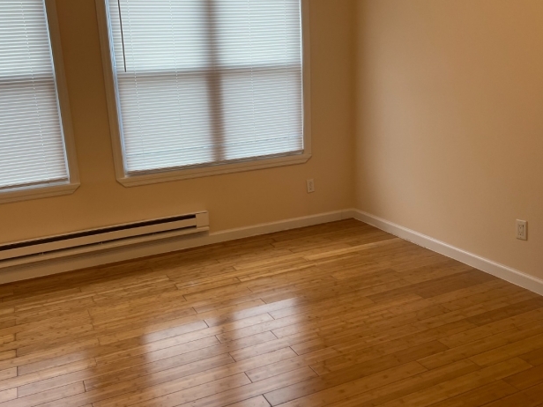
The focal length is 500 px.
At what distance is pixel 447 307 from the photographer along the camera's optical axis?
2948 mm

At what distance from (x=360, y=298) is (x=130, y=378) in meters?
1.45

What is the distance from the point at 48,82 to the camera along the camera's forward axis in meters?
3.37

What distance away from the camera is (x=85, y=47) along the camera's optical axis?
342cm

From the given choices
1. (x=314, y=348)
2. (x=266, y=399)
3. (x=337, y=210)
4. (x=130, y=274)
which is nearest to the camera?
(x=266, y=399)

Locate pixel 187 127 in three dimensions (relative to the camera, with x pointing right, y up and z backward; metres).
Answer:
(-0.67, 0.60, -3.86)

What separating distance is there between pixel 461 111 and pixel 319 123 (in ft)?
4.30

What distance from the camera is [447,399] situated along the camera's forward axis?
2.15 m

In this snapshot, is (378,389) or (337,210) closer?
(378,389)

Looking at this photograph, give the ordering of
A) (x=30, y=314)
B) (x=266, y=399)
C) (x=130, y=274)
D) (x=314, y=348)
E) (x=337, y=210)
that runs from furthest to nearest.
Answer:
(x=337, y=210) → (x=130, y=274) → (x=30, y=314) → (x=314, y=348) → (x=266, y=399)

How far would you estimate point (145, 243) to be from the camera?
12.8 ft

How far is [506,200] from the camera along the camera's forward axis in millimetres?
3179

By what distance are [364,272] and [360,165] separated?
4.45 feet

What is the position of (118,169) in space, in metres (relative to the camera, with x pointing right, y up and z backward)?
(-1.16, 0.26, -3.68)

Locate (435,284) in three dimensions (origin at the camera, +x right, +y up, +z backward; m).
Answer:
(1.05, -0.52, -3.26)

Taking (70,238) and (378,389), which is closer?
(378,389)

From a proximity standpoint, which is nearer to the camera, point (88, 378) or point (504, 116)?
point (88, 378)

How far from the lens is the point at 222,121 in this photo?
13.1ft

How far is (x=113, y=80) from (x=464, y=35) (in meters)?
2.43

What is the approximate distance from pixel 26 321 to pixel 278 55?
8.97ft

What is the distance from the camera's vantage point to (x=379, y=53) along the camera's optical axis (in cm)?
407

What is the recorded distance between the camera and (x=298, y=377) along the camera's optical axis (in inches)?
91.2

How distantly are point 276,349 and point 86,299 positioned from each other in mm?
1403
